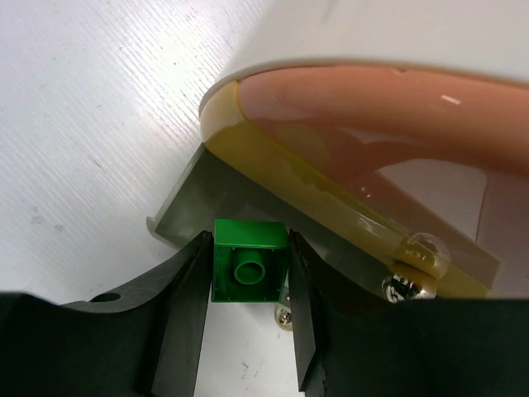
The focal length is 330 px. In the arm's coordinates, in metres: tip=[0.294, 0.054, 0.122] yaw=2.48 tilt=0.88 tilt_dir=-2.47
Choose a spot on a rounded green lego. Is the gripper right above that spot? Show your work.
Rounded green lego: at (249, 272)
Going straight down, the gripper lands at: (251, 239)
Gap right in the image ≈ -0.004 m
Gap up in the image ≈ -0.013 m
Image right, in the arm's axes = (cos(yaw), sin(yaw)) = (cos(2.48), sin(2.48)) = (-0.789, 0.614)
Image up, in the arm's axes = (-sin(yaw), cos(yaw)) = (-0.614, -0.789)
Move = gap right × image right + gap up × image up = -0.004 × (-0.789, 0.614) + (-0.013) × (-0.614, -0.789) = (0.011, 0.008) m
Target = tip + move = (0.294, 0.054) + (0.011, 0.008) = (0.305, 0.062) m
Distance to move = √(0.011² + 0.008²) = 0.014 m
Lined up (within 0.02 m)? 0.014 < 0.02, so yes
